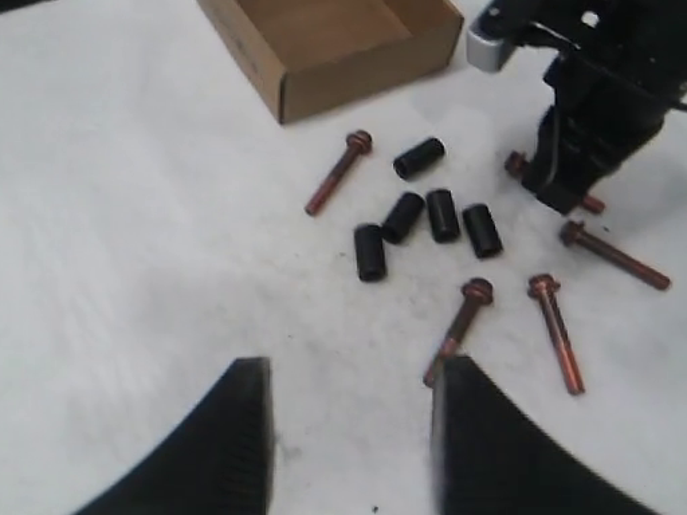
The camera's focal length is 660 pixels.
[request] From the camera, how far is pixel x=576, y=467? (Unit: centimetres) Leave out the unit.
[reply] 8.2
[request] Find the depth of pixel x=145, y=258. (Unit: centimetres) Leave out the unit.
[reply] 38.9
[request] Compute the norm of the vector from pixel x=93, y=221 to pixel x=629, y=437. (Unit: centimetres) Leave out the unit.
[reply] 32.8
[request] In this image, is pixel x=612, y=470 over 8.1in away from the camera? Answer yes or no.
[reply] Yes.
